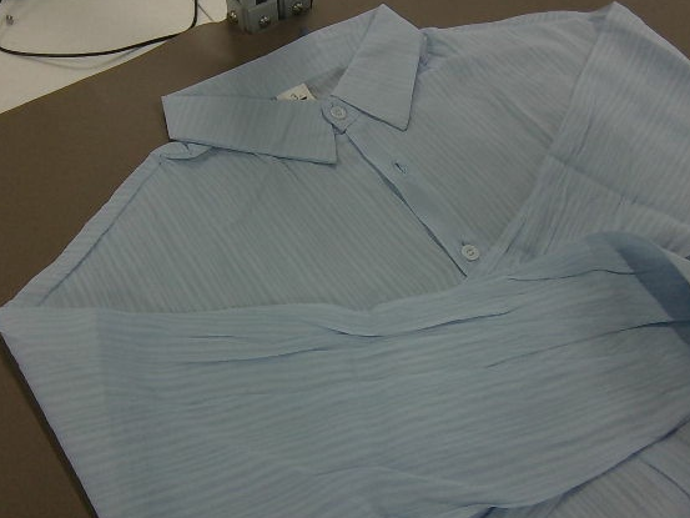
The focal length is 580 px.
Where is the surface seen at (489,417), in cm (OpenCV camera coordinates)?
(8.1, 8.9, 32.3)

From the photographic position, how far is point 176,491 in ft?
0.99

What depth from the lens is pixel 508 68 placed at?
478 millimetres

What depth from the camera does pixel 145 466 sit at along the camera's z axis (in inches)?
12.15

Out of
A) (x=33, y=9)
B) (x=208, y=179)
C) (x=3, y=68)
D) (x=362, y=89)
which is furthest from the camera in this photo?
(x=33, y=9)

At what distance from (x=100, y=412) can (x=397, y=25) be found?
14.51 inches

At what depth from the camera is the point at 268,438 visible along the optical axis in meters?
0.32

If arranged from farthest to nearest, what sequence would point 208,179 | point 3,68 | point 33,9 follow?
1. point 33,9
2. point 3,68
3. point 208,179

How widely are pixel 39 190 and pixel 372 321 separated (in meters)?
0.24

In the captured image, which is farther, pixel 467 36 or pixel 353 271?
pixel 467 36

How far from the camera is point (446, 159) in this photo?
427 millimetres

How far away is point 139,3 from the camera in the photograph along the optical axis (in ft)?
2.16

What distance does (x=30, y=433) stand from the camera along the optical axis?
0.32 meters

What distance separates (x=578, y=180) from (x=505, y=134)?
6.4cm

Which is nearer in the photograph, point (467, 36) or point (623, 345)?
point (623, 345)

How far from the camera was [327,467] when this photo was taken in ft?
1.02

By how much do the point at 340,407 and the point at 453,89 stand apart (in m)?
0.27

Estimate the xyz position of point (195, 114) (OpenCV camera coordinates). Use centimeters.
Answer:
(-11.1, -10.7, 43.2)

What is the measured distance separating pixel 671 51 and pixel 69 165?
0.48 m

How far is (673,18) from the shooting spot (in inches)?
20.59

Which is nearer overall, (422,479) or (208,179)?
(422,479)

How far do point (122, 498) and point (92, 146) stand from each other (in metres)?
0.24

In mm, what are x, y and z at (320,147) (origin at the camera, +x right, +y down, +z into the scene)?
(-18, -81, 425)
